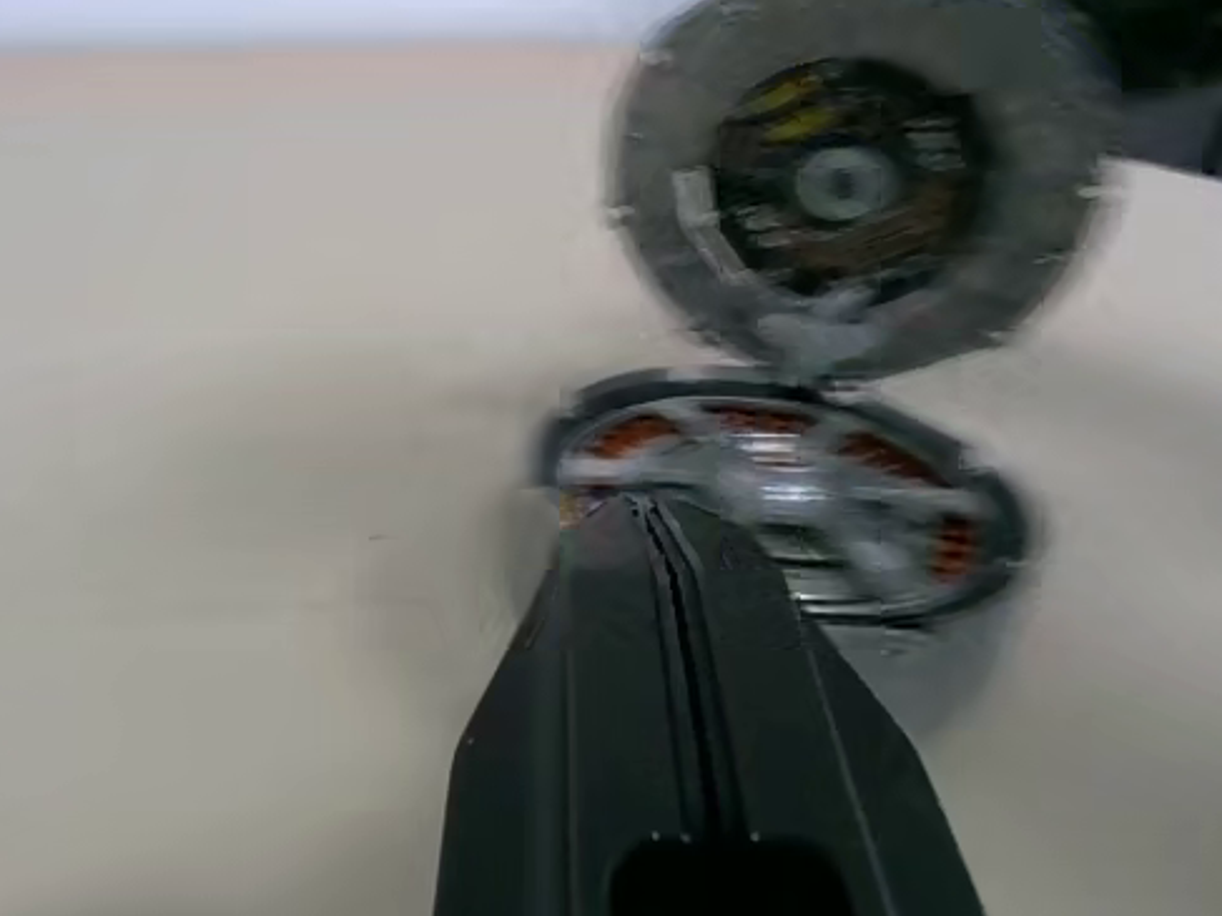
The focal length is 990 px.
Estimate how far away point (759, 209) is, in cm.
17.2
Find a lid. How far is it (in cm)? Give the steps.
Pixel: (869, 129)
Endpoints: (658, 287), (1078, 35)
Apparent size = √((1078 - 658)² + (287 - 35)²) = 490 px
True size ≈ 7.8 cm
Depth = focal length · true size / apparent size = 990 · 7.8 / 490 = 15.8 cm
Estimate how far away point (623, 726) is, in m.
0.06
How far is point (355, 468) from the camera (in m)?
0.22
